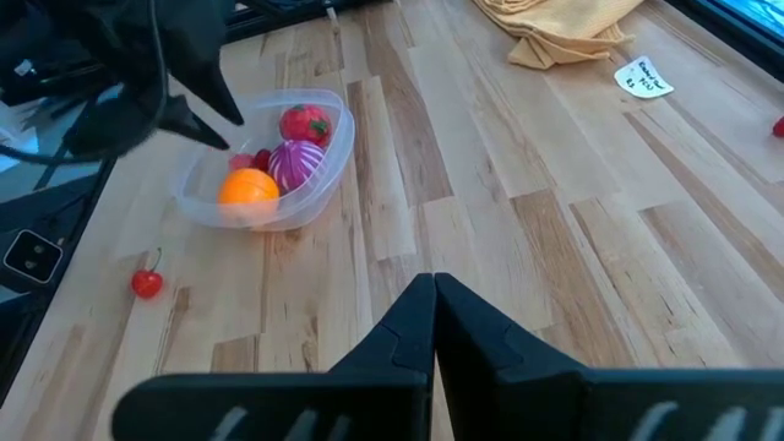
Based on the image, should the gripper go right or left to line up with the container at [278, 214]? Left.
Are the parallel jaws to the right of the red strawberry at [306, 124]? Yep.
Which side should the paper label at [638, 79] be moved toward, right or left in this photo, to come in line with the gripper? Left.
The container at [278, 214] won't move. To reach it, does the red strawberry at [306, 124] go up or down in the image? Down.
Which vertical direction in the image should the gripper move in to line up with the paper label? Up.
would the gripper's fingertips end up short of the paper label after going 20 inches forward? Nope.
